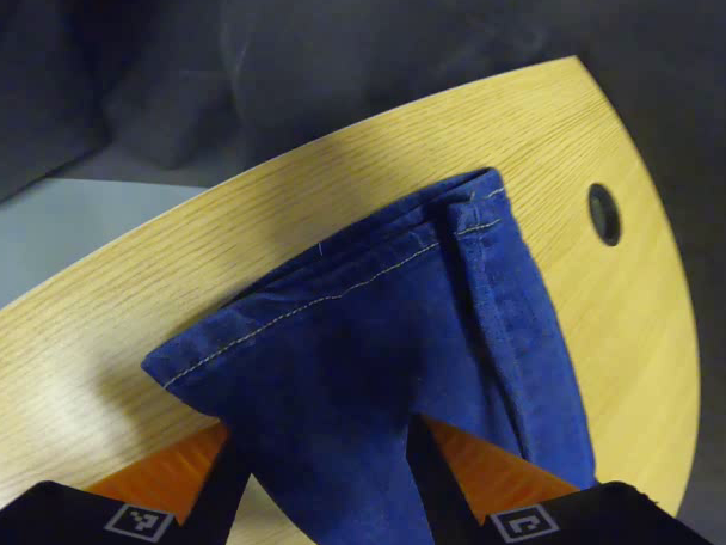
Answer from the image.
Looking at the spot at pixel (631, 99) and the spot at pixel (79, 375), the one further back is the spot at pixel (631, 99).
From the viewpoint of this photo, the spot at pixel (521, 391) is 7.6 inches away.
distance from the spot at pixel (521, 391) to the spot at pixel (239, 196) is roughly 7.3 inches
